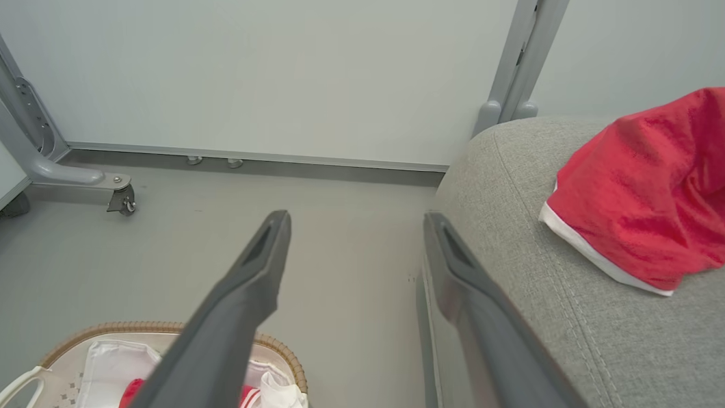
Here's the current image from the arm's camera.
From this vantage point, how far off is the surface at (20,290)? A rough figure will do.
About 56 cm.
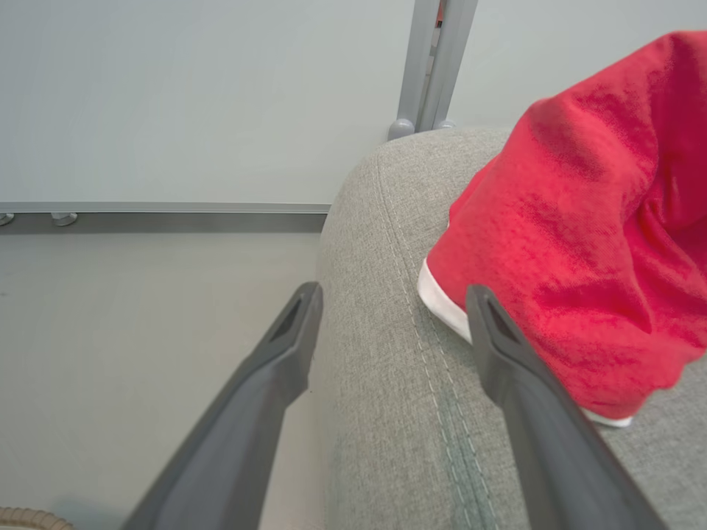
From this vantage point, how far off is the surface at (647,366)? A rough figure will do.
About 11 cm.
